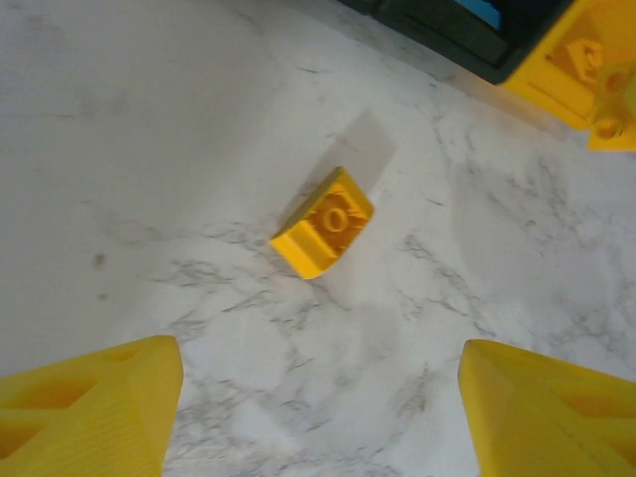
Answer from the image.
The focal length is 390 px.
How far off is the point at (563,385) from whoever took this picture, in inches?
Close to 2.7 in.

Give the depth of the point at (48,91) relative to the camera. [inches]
It's roughly 6.5 in from the lens.

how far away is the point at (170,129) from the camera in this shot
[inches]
7.5 in or so.

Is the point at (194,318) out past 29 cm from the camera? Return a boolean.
false

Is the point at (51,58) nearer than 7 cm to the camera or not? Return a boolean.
false

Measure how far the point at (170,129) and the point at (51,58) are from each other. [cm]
Just about 5.5 cm.

